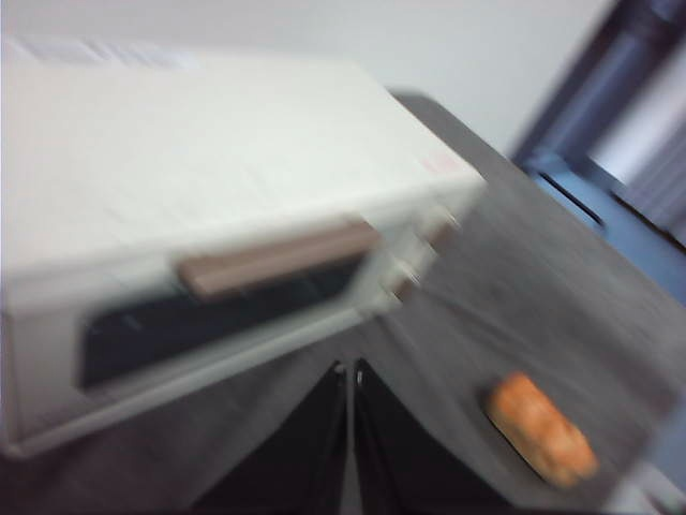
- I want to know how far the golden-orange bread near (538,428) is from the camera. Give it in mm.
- 466 millimetres
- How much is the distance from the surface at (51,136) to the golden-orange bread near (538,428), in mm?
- 456 millimetres
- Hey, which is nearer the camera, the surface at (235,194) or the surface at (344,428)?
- The surface at (344,428)
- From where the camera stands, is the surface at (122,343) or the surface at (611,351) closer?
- The surface at (122,343)
